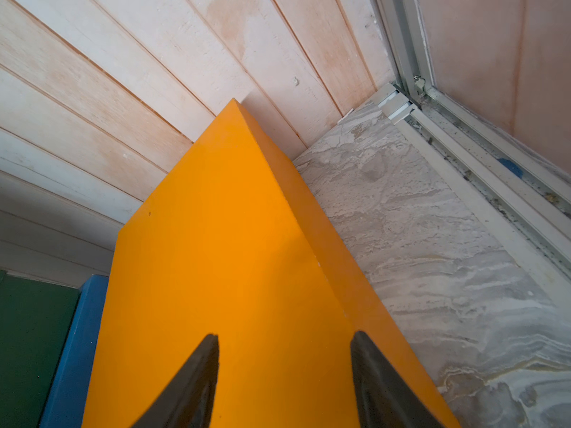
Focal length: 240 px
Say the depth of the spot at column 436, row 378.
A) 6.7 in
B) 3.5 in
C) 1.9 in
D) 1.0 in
A) 6.7 in
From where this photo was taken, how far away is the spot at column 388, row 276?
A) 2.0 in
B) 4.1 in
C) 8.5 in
C) 8.5 in
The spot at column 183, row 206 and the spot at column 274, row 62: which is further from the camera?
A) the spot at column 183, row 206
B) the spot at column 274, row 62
B) the spot at column 274, row 62
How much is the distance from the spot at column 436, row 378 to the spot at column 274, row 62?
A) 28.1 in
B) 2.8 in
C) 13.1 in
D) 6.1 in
C) 13.1 in
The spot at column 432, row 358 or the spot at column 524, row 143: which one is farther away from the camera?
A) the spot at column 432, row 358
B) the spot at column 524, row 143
B) the spot at column 524, row 143
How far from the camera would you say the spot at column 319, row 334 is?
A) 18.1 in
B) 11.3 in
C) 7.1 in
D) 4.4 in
D) 4.4 in
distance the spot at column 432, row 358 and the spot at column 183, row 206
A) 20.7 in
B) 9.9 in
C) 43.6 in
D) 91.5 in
B) 9.9 in
